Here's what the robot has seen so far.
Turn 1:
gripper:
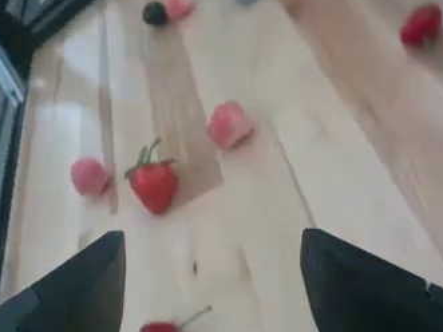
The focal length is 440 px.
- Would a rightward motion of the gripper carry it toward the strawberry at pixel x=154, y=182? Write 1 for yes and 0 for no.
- 0
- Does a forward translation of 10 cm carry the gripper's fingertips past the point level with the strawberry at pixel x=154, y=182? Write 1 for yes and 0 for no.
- 0
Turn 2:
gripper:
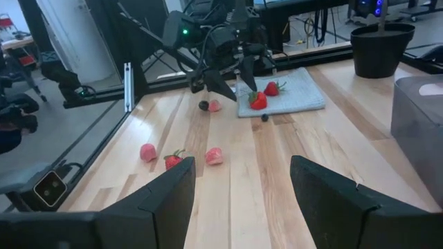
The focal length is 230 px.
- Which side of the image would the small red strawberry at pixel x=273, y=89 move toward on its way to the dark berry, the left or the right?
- Left
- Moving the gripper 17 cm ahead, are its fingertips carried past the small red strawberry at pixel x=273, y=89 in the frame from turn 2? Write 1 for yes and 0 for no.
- 0
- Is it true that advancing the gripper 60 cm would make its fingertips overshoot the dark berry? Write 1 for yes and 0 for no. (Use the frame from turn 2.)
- 1
